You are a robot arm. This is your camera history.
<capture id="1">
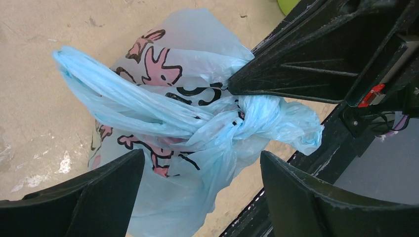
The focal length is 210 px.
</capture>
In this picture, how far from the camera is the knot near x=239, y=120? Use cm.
Looks like 15cm.

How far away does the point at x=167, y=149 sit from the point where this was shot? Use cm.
Estimated at 15cm.

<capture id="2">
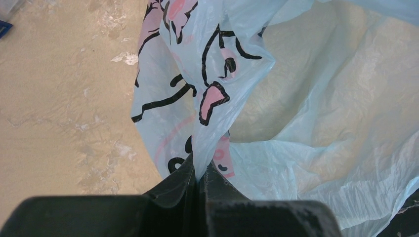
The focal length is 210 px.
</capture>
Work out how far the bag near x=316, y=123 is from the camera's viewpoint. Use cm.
Close to 26cm.

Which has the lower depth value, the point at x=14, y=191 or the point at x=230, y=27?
The point at x=230, y=27 is the nearer one.

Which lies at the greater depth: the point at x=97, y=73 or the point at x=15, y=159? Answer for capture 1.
Farther: the point at x=15, y=159

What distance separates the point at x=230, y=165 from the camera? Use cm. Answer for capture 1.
Somewhere near 15cm.

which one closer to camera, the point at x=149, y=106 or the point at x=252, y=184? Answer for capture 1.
The point at x=149, y=106, I think.

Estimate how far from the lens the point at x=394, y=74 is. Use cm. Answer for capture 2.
That's 23cm.

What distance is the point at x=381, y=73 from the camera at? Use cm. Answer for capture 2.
About 24cm.

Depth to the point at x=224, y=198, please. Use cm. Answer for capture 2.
The camera is 7cm from the point at x=224, y=198.

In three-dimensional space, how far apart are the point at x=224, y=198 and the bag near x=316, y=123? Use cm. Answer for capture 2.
It's about 23cm.

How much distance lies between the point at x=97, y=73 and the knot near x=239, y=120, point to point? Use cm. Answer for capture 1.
About 10cm, straight-line.

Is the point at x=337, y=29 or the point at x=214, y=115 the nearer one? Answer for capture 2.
Going with the point at x=214, y=115.

